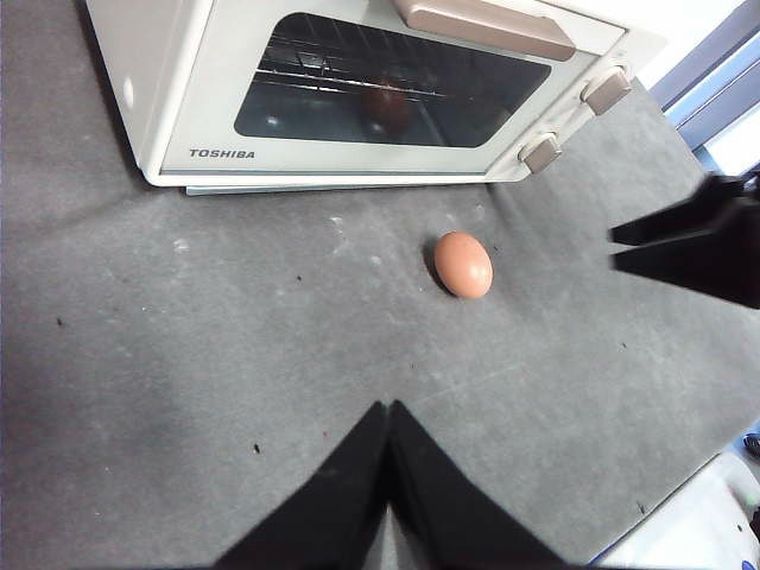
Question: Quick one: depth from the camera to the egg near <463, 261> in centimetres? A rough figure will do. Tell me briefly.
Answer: 44 cm, roughly.

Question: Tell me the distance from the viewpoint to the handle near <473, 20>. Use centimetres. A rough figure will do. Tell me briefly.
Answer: 27 cm from the camera.

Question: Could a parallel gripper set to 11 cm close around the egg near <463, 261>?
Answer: yes

